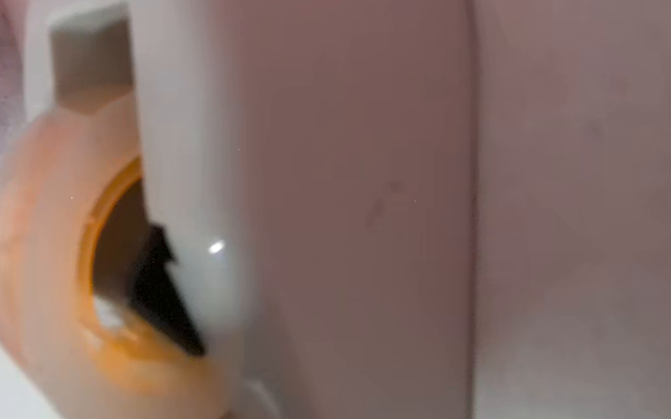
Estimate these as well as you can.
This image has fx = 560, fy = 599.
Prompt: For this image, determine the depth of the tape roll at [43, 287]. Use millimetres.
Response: 74 millimetres.

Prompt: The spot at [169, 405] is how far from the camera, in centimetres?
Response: 8.3 centimetres.

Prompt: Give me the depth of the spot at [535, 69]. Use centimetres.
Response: 9.3 centimetres.

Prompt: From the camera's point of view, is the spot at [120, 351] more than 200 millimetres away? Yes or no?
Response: No.

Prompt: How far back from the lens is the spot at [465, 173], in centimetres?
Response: 9.9 centimetres.

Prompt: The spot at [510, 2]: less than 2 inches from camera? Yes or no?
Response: No.

